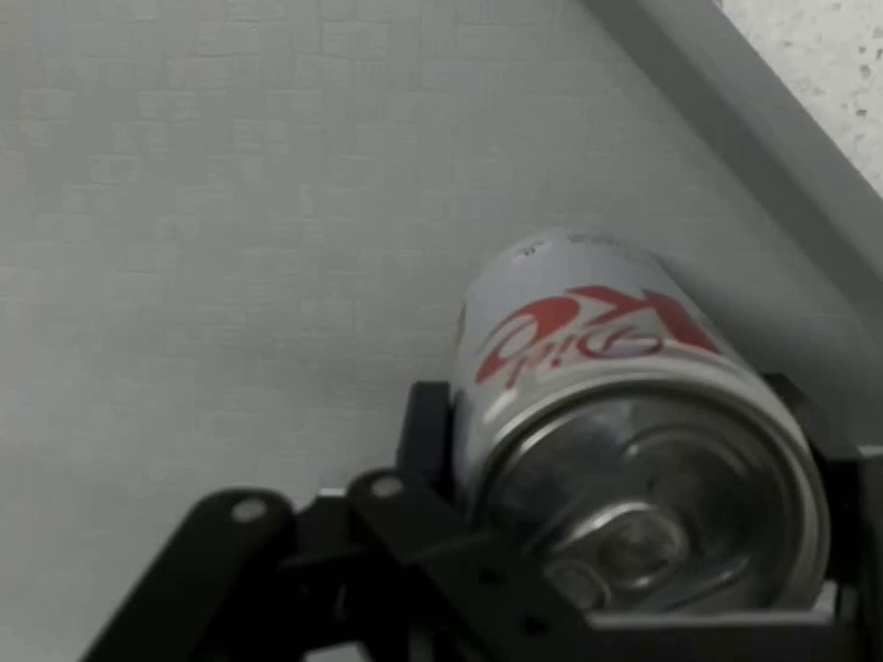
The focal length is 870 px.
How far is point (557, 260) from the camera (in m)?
0.185
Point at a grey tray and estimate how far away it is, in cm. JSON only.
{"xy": [176, 145], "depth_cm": 23.6}
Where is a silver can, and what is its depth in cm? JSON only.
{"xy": [634, 462], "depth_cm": 12.9}
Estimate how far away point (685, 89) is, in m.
0.218
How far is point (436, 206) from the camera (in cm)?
23.6
